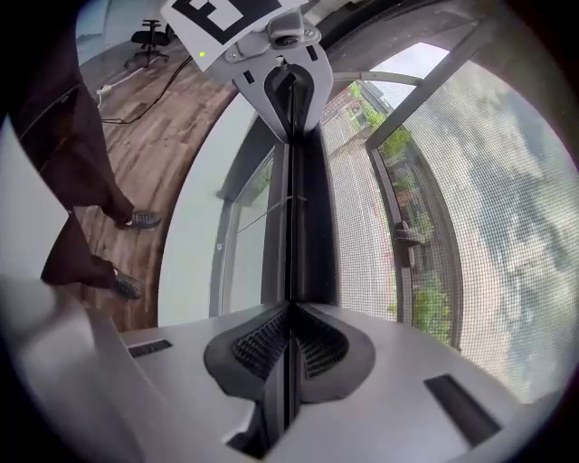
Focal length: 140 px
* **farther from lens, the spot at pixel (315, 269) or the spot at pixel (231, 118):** spot at pixel (231, 118)
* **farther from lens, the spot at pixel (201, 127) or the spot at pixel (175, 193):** spot at pixel (201, 127)
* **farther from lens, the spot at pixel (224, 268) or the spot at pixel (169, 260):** spot at pixel (224, 268)
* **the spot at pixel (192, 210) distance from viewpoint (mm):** 765
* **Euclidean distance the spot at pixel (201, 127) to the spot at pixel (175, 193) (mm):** 743
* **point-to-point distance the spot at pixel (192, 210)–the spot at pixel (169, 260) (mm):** 346
